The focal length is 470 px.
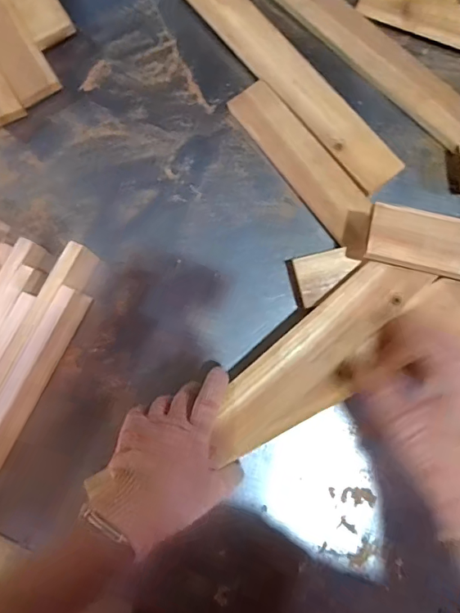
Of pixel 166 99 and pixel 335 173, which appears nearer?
pixel 335 173

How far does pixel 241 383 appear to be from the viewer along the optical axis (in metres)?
0.507

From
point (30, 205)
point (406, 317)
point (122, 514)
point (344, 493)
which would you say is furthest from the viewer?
point (30, 205)

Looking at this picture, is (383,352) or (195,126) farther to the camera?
(195,126)

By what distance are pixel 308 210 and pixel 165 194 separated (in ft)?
0.627

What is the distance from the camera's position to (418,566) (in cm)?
53.3

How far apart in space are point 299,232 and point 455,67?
0.338 m

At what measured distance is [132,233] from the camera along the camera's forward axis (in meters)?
0.612

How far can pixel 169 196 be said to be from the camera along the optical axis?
2.027 feet

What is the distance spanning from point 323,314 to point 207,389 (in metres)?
0.147

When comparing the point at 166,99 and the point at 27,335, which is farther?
the point at 166,99

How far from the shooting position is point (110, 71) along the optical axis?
65.9cm

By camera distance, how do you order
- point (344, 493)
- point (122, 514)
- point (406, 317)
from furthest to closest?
point (344, 493) > point (406, 317) > point (122, 514)

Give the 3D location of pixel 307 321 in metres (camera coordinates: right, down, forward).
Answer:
(0.084, 0.014, 0.506)

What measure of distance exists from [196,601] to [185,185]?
0.484m

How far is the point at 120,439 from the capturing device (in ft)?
1.619

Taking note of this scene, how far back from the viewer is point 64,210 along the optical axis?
0.623 m

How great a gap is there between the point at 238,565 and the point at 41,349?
0.321 meters

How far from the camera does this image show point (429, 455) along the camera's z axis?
0.357 m

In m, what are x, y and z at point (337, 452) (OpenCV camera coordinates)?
(0.124, 0.166, 0.551)

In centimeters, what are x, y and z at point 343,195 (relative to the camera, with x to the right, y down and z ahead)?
(14.3, -14.1, 57.3)

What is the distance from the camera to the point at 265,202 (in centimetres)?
60.3

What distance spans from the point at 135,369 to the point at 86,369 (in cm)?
5.9
